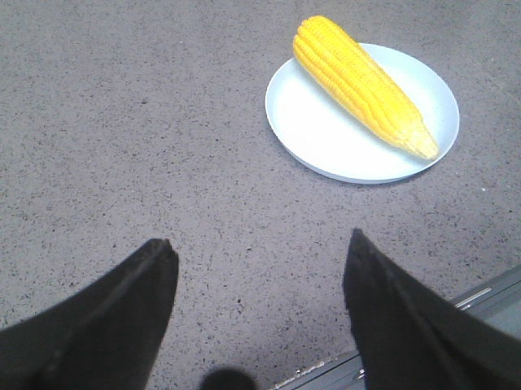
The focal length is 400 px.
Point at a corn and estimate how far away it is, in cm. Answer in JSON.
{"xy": [328, 53], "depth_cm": 37.8}
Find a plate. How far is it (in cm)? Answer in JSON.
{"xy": [322, 136], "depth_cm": 38.2}
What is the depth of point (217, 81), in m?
0.432
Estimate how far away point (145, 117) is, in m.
0.402
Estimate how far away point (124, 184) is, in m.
0.356
